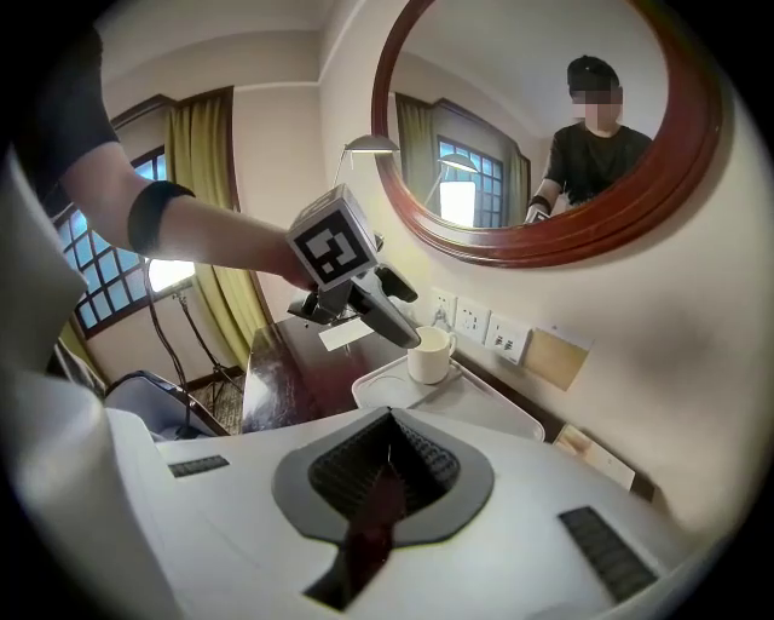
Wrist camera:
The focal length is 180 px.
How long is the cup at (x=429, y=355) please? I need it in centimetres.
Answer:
12
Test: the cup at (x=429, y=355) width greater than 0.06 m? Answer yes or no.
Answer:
yes
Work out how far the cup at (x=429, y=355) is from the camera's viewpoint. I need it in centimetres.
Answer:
32
